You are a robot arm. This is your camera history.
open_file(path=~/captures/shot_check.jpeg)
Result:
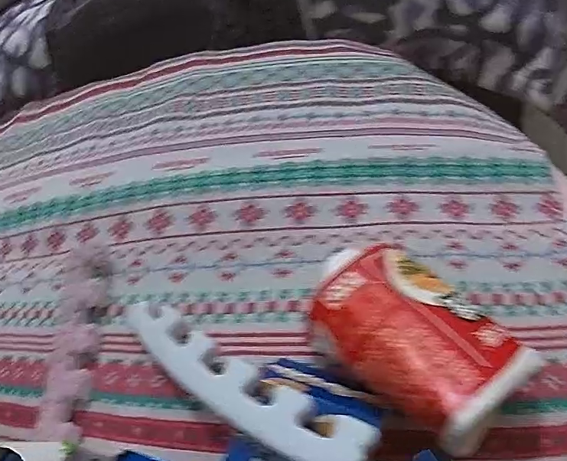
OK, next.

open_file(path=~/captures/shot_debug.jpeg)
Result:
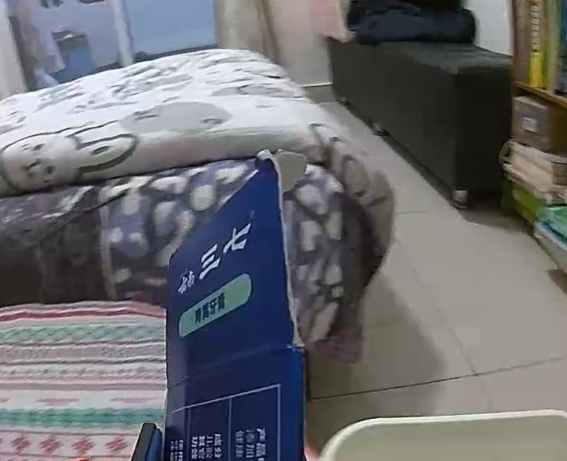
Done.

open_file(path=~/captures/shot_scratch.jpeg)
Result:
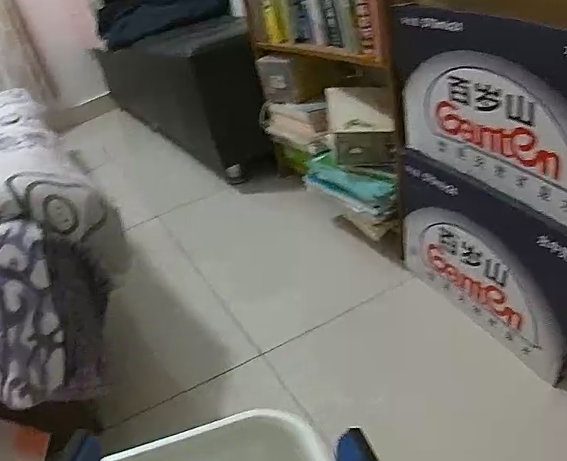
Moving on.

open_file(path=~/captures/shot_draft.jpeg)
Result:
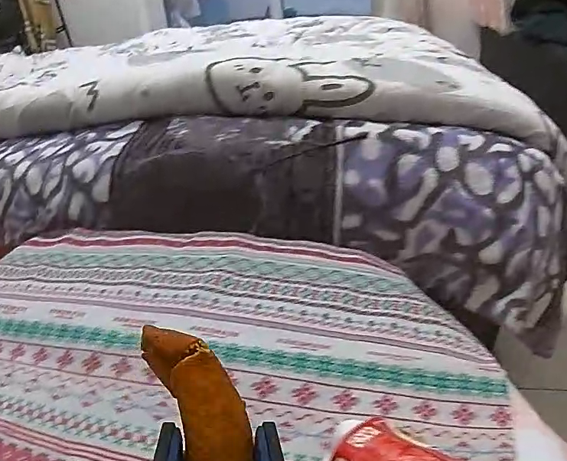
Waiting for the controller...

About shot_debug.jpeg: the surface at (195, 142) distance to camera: 57.9 cm.
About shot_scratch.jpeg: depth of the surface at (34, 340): 45.8 cm.
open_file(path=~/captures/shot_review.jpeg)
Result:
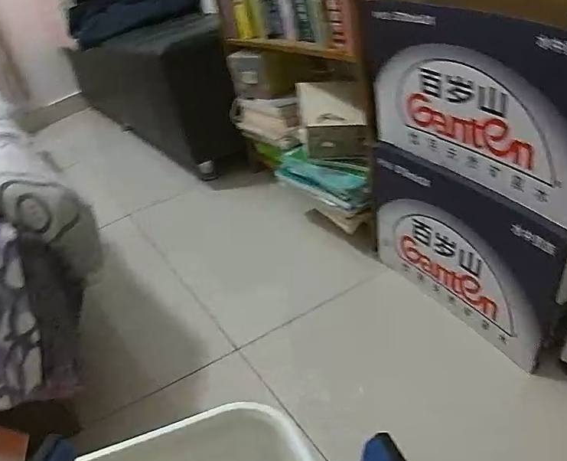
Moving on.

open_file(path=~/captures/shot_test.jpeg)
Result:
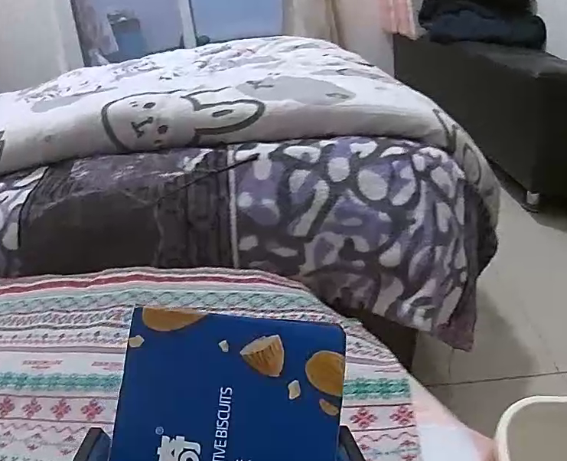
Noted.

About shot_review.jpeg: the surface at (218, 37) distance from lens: 109.0 cm.
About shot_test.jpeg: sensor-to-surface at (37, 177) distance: 59.1 cm.
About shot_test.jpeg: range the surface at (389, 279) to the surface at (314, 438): 41.6 cm.
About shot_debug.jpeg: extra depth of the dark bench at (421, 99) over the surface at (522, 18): 35.9 cm.
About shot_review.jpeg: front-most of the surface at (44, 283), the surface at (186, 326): The surface at (44, 283).
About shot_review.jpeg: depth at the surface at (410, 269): 80.7 cm.
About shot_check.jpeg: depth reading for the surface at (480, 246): 23.3 cm.
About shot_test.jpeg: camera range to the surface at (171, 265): 51.8 cm.
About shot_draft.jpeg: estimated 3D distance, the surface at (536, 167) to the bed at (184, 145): 41.1 cm.
